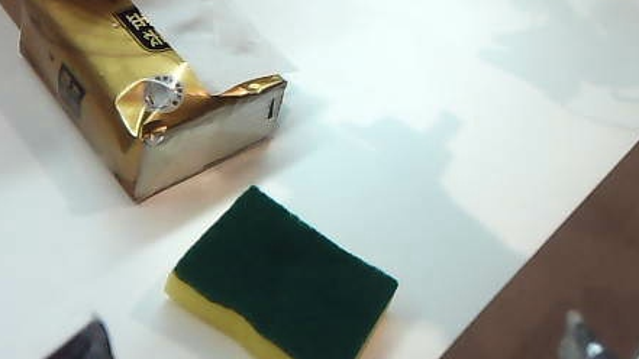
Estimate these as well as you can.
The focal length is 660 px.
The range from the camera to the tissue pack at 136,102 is 360 millimetres.
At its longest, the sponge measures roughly 100 millimetres.
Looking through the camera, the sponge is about 344 millimetres away.
